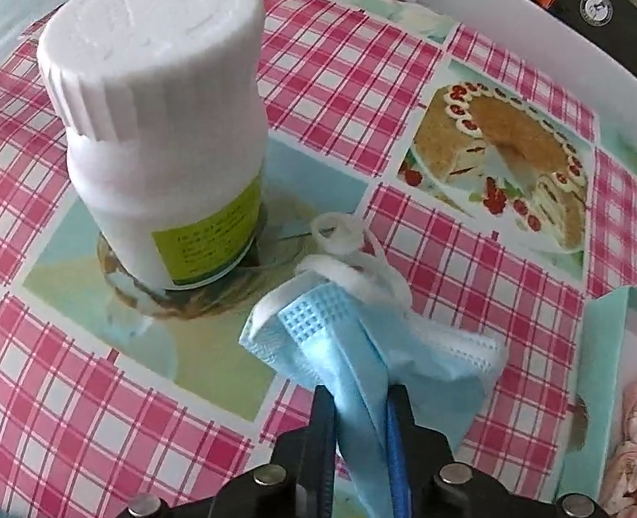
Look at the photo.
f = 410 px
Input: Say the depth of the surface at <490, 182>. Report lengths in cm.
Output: 19.5 cm.
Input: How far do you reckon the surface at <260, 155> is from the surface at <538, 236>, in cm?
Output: ~15.2 cm
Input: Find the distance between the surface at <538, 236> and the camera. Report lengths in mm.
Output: Estimated at 187 mm.
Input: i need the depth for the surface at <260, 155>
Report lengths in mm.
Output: Close to 109 mm.
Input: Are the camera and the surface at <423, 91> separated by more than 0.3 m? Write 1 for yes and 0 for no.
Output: 0
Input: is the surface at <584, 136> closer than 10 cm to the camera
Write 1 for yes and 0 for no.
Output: 0
